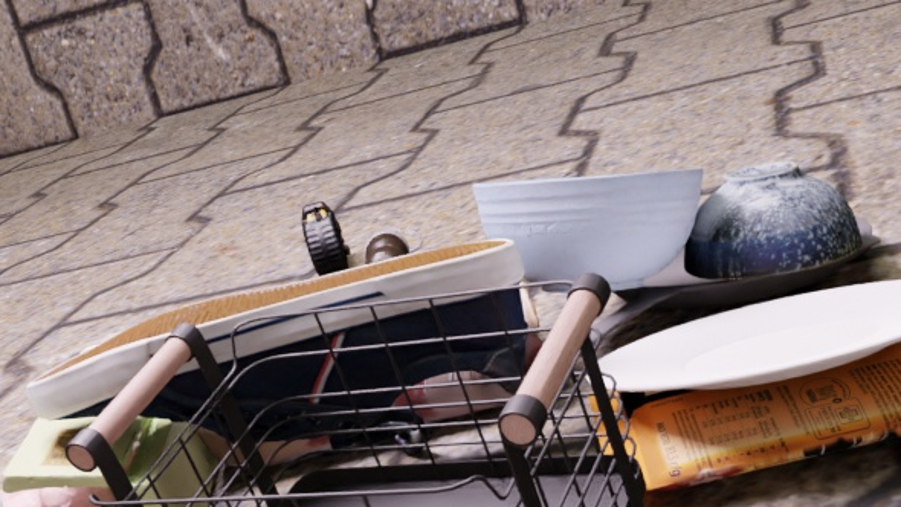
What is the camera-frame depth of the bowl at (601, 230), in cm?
92.0
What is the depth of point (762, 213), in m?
0.892
